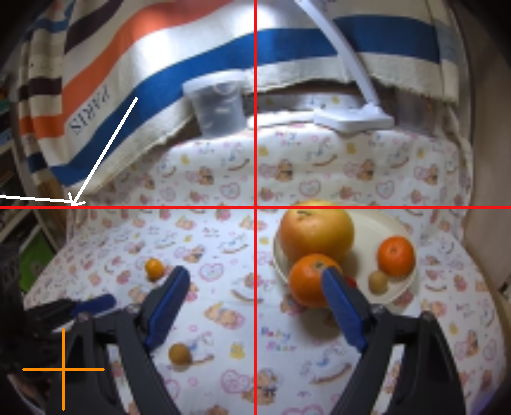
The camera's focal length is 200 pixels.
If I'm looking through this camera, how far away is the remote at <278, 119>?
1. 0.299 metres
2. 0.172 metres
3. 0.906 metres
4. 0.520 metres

1

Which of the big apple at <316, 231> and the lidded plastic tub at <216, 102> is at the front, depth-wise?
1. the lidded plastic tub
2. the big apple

2

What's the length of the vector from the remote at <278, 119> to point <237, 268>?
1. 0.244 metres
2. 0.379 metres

1

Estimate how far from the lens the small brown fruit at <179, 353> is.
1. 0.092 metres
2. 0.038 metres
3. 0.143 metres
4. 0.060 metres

3

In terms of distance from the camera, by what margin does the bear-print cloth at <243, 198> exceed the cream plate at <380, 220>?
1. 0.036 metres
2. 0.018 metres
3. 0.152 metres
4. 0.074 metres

4

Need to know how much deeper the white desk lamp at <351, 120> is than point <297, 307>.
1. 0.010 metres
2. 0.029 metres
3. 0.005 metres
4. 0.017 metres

2

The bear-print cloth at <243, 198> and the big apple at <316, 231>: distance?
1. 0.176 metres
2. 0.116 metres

1

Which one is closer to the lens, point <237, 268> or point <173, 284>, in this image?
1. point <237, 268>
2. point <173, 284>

2

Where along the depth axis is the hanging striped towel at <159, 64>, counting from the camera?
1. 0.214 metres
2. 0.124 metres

1

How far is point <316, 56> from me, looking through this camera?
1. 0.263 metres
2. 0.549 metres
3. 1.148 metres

1

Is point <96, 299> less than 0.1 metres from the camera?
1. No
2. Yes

1

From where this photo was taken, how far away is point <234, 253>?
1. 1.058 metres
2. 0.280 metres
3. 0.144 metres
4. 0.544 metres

2

